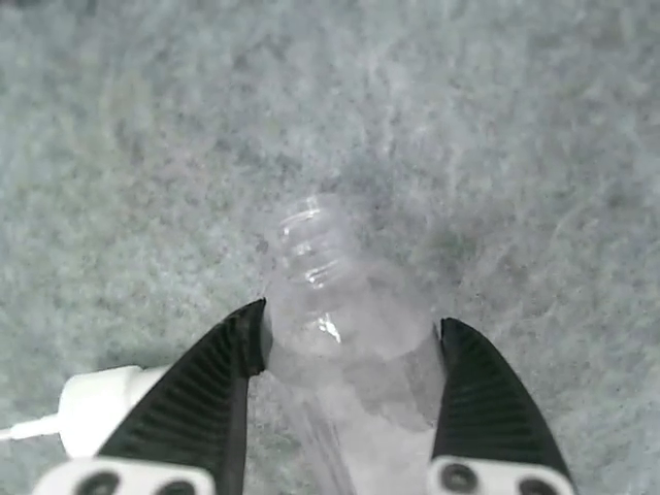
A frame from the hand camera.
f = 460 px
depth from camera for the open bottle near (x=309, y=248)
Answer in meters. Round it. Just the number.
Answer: 0.13
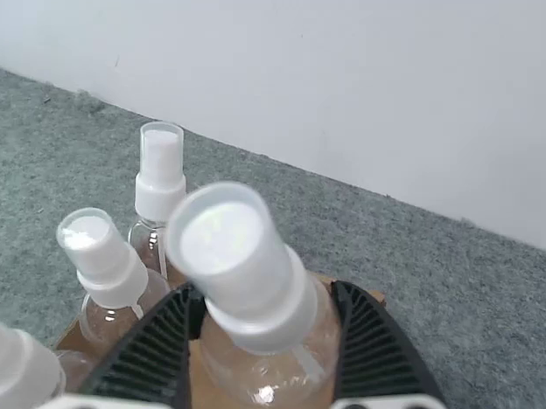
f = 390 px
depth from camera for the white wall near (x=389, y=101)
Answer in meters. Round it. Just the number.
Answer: 0.30
